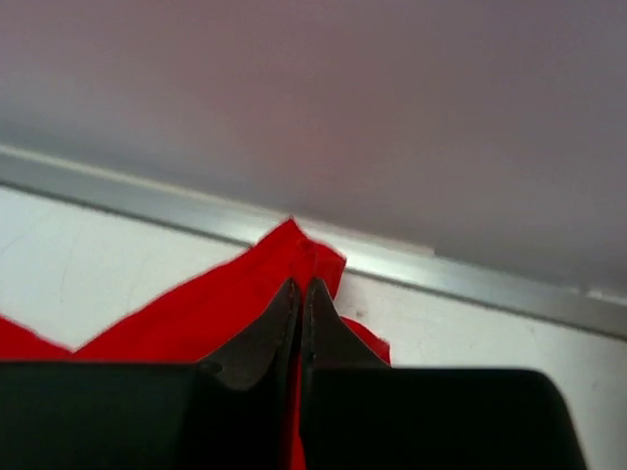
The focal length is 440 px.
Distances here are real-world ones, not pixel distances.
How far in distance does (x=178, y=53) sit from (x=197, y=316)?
130mm

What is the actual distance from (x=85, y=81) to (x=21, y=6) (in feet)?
0.132

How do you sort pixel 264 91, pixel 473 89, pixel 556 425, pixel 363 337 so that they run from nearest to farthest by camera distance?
pixel 556 425 < pixel 473 89 < pixel 264 91 < pixel 363 337

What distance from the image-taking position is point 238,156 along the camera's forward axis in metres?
0.246

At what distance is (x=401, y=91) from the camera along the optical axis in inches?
6.79

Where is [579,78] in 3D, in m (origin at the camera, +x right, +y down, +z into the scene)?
(0.091, -0.053, 0.145)

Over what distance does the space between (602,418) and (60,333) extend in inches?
11.41

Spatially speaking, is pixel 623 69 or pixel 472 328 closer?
pixel 623 69

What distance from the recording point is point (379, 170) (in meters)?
0.222

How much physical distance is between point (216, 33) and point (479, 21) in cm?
9.8

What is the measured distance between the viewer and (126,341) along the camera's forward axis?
228 millimetres

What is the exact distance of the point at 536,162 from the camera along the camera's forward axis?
7.30 inches

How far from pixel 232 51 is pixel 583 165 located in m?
0.154

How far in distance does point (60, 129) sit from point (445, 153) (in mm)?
233

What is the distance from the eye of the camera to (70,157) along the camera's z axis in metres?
0.295

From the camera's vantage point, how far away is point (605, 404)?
0.716ft

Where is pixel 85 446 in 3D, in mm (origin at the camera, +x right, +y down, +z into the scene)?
(-16, 15, 30)

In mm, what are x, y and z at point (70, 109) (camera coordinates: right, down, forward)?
(-138, -72, 249)

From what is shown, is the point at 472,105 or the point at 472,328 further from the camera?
the point at 472,328

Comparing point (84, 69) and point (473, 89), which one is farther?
point (84, 69)

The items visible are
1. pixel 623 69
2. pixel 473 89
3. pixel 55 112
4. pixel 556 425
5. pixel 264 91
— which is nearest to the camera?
pixel 556 425

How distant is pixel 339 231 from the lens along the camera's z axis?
0.275 m

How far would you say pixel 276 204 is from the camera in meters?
0.278
